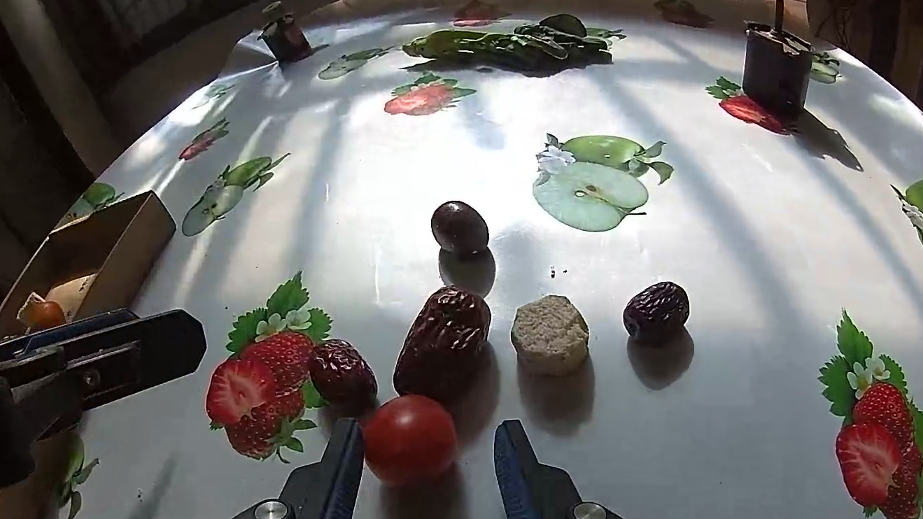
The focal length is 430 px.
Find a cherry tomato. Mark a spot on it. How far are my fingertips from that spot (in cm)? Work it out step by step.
Where the fingertips would meet: pixel (428, 436), depth: about 12.9 cm
Cherry tomato: pixel (410, 434), depth: about 11.9 cm
Forward = object depth - fingertip depth = 11.9 - 12.9 = -1.0 cm
Right of the fingertips: about -0.5 cm
Down from the fingertips: about -0.4 cm
Total distance = sqrt(forward^2 + right^2 + down^2) = sqrt((-1.0)^2 + (-0.5)^2 + (-0.4)^2) = 1.2 cm
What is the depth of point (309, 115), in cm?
35.5
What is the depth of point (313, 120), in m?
0.34
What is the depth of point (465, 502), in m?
0.13
